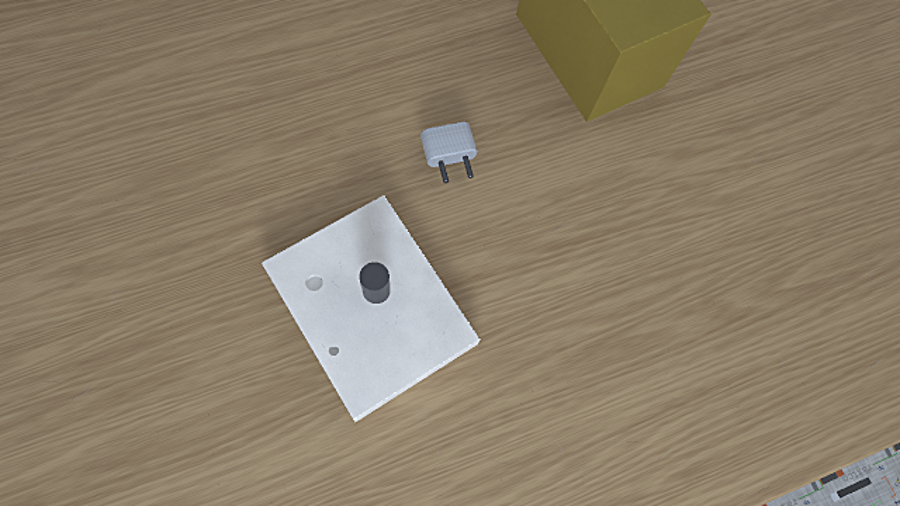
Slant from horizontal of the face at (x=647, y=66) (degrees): 90 degrees
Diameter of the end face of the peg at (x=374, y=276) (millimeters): 19 millimetres
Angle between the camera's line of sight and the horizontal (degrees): 70 degrees
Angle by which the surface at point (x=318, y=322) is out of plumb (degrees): 90 degrees
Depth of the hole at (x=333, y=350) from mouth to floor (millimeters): 4 millimetres
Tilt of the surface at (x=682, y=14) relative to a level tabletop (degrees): 0 degrees
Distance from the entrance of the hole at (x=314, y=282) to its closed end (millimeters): 4 millimetres
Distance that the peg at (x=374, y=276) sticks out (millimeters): 32 millimetres
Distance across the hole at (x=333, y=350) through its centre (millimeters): 7 millimetres
